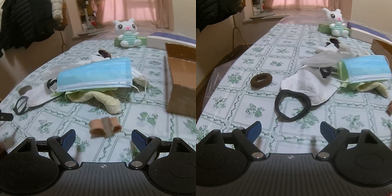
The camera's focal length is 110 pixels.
How far does the camera sit from the purple lid @ (175, 37) in millimeters? Use a full sentence. Answer: Along the camera's viewing axis, the purple lid @ (175, 37) is 483 mm out.
how far away is the yellow towel @ (103, 98) from the camera in this shot
I need it in millimeters. Use a full sentence. Answer: From where the picture was taken, the yellow towel @ (103, 98) is about 221 mm away.
What's the depth of the plush rabbit @ (127, 36) in this frame in millimeters? Use a full sentence. Answer: The depth of the plush rabbit @ (127, 36) is 506 mm.
Which is at less depth: the empty cardboard box @ (194, 105) or the blue face mask @ (94, 75)? Use a full sentence. Answer: Of the empty cardboard box @ (194, 105) and the blue face mask @ (94, 75), the shallower in depth is the empty cardboard box.
What's the z-distance of the point at (79, 146) from the camera in millimeters? Use a full sentence. Answer: The point at (79, 146) has a depth from the camera of 179 mm.
Could you figure out which of the point at (47, 120) and the point at (149, 22) is farther away? Use a full sentence. Answer: Of the point at (47, 120) and the point at (149, 22), the one sitting further away is the point at (149, 22).
